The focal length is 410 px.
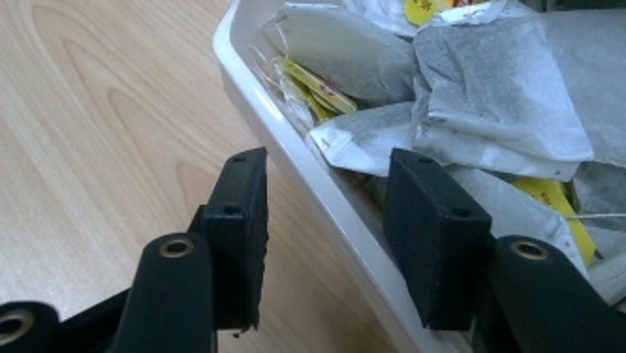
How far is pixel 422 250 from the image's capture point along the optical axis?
0.082 m

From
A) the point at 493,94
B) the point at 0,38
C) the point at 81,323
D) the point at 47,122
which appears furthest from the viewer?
the point at 0,38

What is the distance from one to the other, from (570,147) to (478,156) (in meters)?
0.036

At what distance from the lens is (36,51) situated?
0.204 metres

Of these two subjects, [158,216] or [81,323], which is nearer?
[81,323]

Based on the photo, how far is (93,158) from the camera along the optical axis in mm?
173

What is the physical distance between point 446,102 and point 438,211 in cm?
5.5

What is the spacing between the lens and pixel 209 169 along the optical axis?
174 mm

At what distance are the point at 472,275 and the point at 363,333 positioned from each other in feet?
0.252

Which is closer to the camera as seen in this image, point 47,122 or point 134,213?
point 134,213

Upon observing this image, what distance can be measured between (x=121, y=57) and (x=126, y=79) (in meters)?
0.018

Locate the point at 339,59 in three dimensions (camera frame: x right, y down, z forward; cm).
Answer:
(0.9, -4.3, 15.1)

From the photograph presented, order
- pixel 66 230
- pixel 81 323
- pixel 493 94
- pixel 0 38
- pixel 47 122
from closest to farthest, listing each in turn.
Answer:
pixel 81 323 → pixel 493 94 → pixel 66 230 → pixel 47 122 → pixel 0 38

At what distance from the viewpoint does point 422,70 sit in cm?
14.0

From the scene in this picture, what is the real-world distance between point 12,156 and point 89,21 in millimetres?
93

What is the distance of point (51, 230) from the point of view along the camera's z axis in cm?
15.5

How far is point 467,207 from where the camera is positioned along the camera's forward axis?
0.076 m

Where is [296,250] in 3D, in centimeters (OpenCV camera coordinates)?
(-0.7, 2.8, 15.7)

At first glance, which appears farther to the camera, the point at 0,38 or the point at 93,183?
the point at 0,38

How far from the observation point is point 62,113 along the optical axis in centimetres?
18.4

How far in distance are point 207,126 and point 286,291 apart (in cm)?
8.4

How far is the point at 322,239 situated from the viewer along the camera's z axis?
16.0 cm

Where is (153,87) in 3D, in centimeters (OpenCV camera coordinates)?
(-7.9, -4.4, 19.6)
